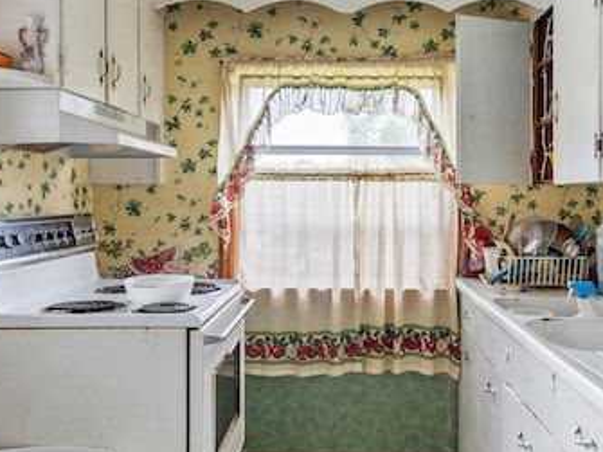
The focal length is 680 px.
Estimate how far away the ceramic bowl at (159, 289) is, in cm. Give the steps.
Endpoints: (124, 287), (195, 283)
Physical size ≈ 23.3 cm
Size in the image = √((195 − 124)² + (287 − 283)²) = 71 px
Depth = focal length × physical size / size in the image = 680 × 23.3 / 71 = 223.2 cm
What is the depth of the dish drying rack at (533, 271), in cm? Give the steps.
Endpoints: (488, 277), (589, 277)
Physical size ≈ 39.8 cm
Size in the image = 589 − 488 = 101 px
Depth = focal length × physical size / size in the image = 680 × 39.8 / 101 = 268.0 cm
